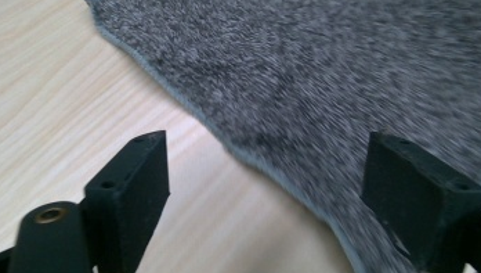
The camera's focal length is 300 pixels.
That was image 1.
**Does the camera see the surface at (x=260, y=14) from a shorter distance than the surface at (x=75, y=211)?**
No.

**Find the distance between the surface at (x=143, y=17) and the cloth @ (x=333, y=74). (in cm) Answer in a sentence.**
The real-world distance between the surface at (x=143, y=17) and the cloth @ (x=333, y=74) is approximately 14.6 centimeters.

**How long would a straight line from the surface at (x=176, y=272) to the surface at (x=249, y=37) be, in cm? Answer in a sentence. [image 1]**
Measured point to point, the surface at (x=176, y=272) and the surface at (x=249, y=37) are 15.5 centimeters apart.

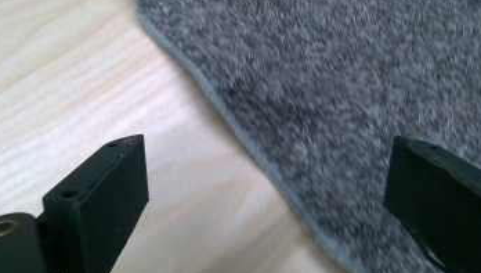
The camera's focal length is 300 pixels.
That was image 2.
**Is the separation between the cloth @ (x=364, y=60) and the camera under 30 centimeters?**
Yes.

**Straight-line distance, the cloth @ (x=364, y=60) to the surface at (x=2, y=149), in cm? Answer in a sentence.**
A string stretched from the cloth @ (x=364, y=60) to the surface at (x=2, y=149) would measure 18.4 centimeters.

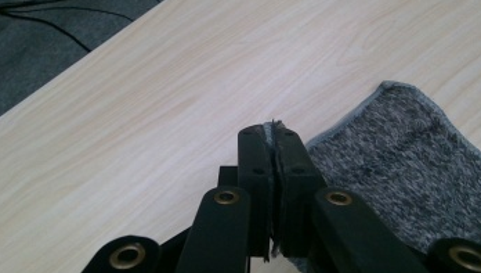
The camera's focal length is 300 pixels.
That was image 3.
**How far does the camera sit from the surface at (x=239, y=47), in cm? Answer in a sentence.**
From the lens, the surface at (x=239, y=47) is about 27.0 centimeters away.

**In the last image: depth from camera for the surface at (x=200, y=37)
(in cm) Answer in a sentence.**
The surface at (x=200, y=37) appears at a camera distance of 28.1 centimeters.

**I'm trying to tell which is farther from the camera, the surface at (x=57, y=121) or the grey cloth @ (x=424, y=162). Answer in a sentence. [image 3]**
Between the surface at (x=57, y=121) and the grey cloth @ (x=424, y=162), the more distant from the lens is the surface at (x=57, y=121).

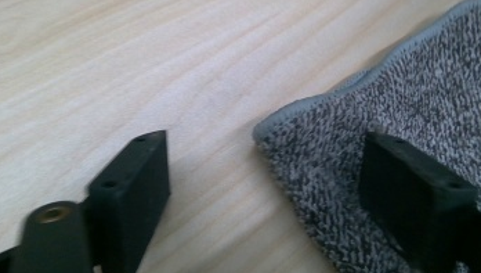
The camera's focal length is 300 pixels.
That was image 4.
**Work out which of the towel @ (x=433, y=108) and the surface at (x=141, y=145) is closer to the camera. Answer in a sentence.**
Checking the towel @ (x=433, y=108) against the surface at (x=141, y=145), the one with less depth is the surface at (x=141, y=145).

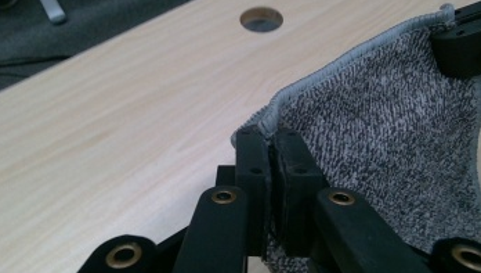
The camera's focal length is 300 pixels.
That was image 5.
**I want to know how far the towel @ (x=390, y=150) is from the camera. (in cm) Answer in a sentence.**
The towel @ (x=390, y=150) is at a depth of 14.3 centimeters.

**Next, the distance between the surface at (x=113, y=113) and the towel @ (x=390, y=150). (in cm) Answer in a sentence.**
The Euclidean distance from the surface at (x=113, y=113) to the towel @ (x=390, y=150) measures 22.9 centimeters.

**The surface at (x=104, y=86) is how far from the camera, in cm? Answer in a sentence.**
Seen from the camera, the surface at (x=104, y=86) lies at a depth of 29.1 centimeters.

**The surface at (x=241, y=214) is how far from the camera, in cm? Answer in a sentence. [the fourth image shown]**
The surface at (x=241, y=214) sits 10.7 centimeters from the camera.

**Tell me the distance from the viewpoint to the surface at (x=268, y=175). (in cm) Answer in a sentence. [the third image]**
The z-distance from the camera to the surface at (x=268, y=175) is 8.2 centimeters.

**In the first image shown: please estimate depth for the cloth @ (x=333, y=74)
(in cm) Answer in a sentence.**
The estimated depth of the cloth @ (x=333, y=74) from the camera is 19.3 centimeters.

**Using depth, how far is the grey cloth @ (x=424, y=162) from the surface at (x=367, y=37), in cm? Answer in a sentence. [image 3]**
The actual distance between the grey cloth @ (x=424, y=162) and the surface at (x=367, y=37) is close to 11.1 centimeters.

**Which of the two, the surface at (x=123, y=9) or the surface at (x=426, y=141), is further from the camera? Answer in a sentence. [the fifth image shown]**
From the camera's viewpoint, the farther of the surface at (x=123, y=9) and the surface at (x=426, y=141) is the surface at (x=123, y=9).

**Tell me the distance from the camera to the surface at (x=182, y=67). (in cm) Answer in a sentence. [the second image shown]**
From where the picture was taken, the surface at (x=182, y=67) is about 15.7 centimeters away.

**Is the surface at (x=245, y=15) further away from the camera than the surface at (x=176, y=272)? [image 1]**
Yes.

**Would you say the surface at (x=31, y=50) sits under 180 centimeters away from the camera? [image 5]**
Yes.

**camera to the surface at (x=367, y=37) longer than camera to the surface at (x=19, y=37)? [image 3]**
No.

